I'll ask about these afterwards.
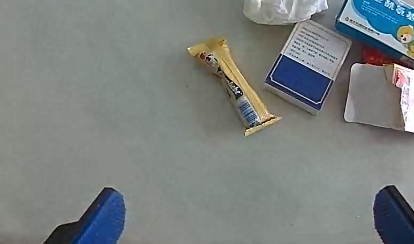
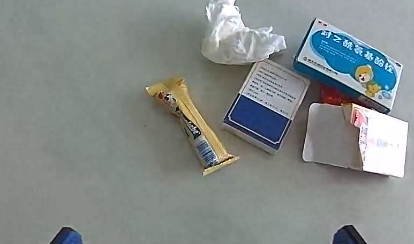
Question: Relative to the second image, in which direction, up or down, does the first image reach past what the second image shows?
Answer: Down

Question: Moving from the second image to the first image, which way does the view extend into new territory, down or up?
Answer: Down

